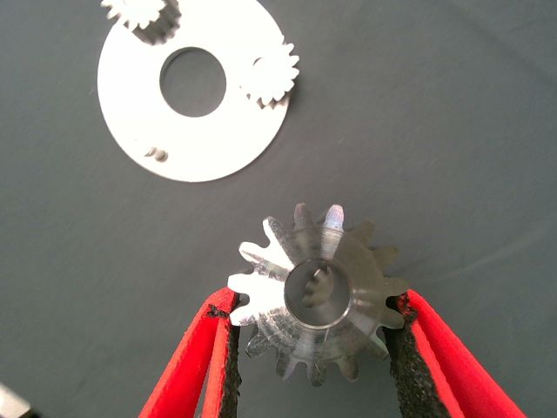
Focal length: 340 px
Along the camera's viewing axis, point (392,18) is 0.230 m out.
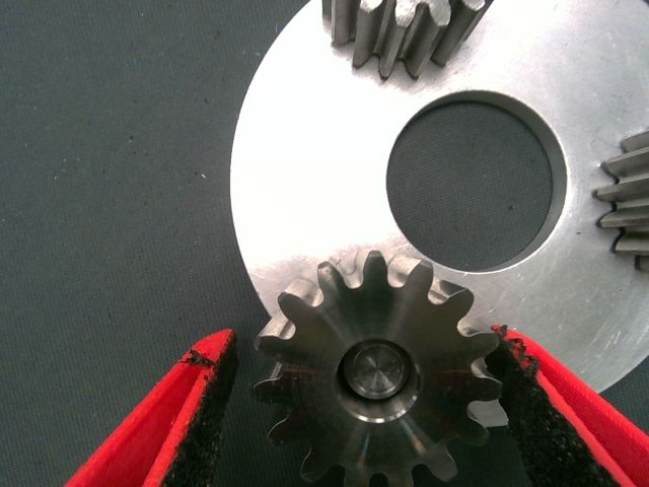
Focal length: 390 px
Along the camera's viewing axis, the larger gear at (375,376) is 0.081 m out.
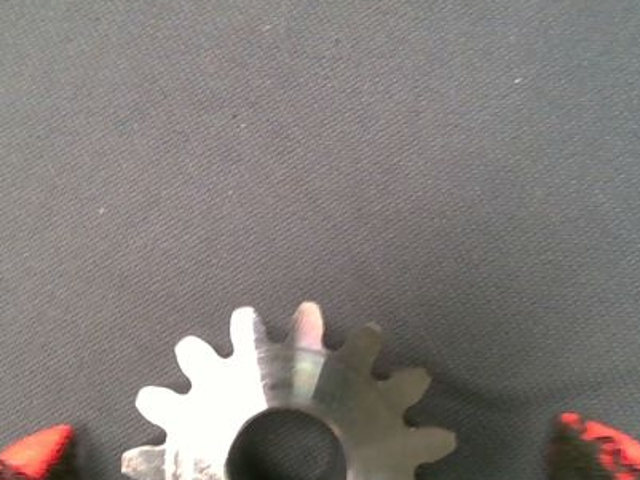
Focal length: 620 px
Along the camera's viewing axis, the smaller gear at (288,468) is 0.095 m out.
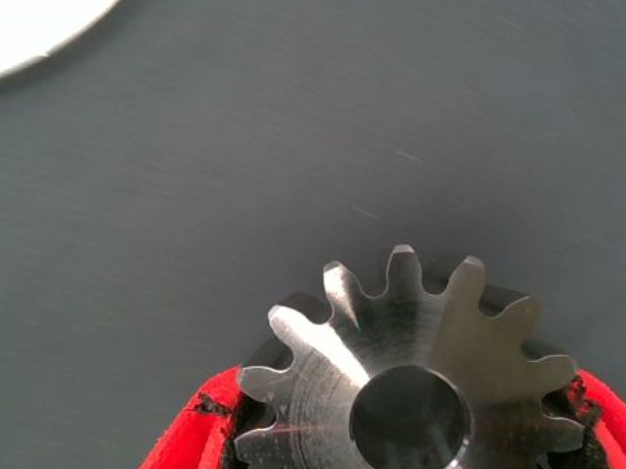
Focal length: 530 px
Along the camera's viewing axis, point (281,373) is 0.074 m out.
